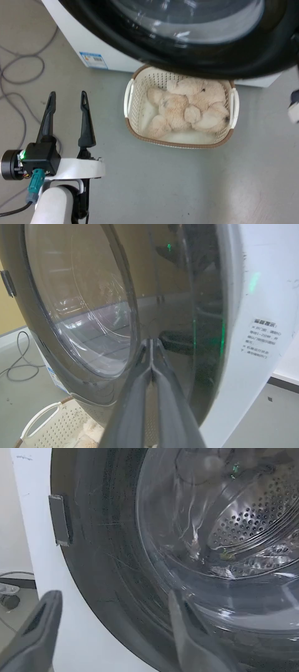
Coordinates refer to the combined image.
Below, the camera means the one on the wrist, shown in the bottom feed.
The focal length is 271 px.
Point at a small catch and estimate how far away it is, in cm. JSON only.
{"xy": [58, 520], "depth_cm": 32.3}
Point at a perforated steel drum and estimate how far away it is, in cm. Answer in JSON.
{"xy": [256, 516], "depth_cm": 36.6}
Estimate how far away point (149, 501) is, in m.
0.36
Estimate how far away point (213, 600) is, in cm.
40.5
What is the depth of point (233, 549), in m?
0.39
